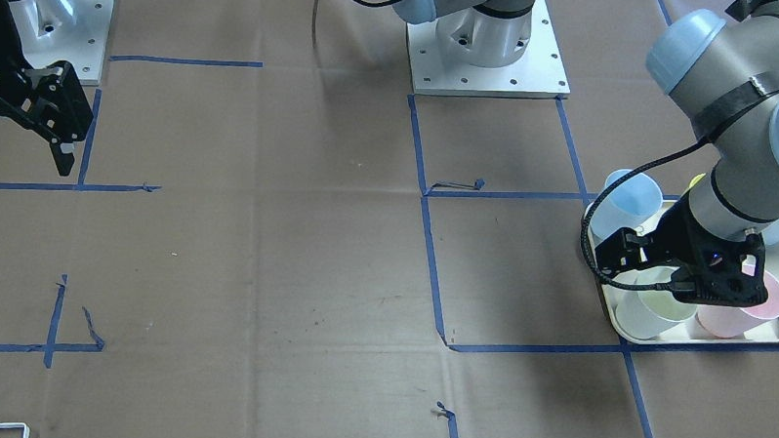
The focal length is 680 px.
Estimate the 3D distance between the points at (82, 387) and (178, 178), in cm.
32.4
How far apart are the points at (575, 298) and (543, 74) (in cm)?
39.2
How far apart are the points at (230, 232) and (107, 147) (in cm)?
23.3
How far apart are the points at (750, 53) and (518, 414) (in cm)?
46.0
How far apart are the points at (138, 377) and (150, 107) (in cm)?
42.9
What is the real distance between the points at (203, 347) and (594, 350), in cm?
49.9
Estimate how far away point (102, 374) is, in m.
0.831
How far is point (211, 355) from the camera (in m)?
0.843
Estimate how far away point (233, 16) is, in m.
1.149
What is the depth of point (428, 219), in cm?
96.2
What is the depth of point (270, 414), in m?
0.810
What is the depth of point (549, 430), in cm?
82.4
